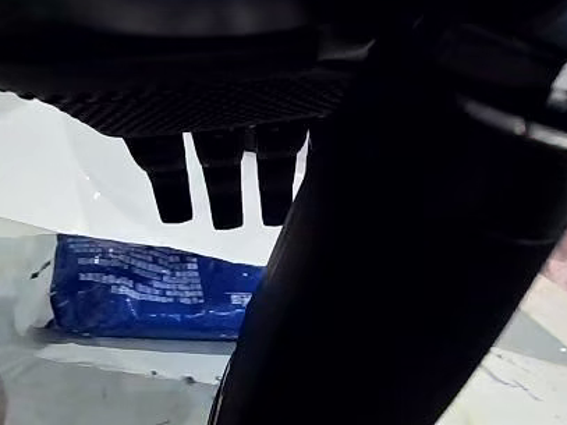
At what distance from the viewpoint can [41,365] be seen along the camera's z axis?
118mm

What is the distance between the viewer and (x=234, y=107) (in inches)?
2.88

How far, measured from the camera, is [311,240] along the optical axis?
5.5 centimetres

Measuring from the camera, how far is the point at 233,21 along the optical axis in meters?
0.05

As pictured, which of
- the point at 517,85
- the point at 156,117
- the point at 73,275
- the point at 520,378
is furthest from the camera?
the point at 520,378

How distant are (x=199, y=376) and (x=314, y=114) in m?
0.10

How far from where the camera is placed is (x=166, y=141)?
125mm

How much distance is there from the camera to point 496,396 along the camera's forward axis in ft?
0.71

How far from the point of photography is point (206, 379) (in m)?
0.14

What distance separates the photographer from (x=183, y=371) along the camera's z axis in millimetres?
134

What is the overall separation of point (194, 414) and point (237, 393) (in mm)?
86

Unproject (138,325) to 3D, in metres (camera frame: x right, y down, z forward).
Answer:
(-0.048, 0.037, 0.133)

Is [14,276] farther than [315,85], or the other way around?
[14,276]

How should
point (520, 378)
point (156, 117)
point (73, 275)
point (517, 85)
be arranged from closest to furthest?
point (517, 85), point (156, 117), point (73, 275), point (520, 378)

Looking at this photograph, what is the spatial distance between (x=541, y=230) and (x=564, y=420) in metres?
0.23

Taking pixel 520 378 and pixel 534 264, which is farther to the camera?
pixel 520 378

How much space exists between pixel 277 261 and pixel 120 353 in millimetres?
95

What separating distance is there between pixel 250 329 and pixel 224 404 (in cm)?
1.5

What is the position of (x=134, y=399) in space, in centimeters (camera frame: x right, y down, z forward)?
(-4.8, 6.0, 12.9)

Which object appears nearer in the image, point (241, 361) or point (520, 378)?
point (241, 361)

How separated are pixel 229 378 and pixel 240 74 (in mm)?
48

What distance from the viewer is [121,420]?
0.427ft

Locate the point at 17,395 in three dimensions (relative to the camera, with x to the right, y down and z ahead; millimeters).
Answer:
(-79, 54, 117)
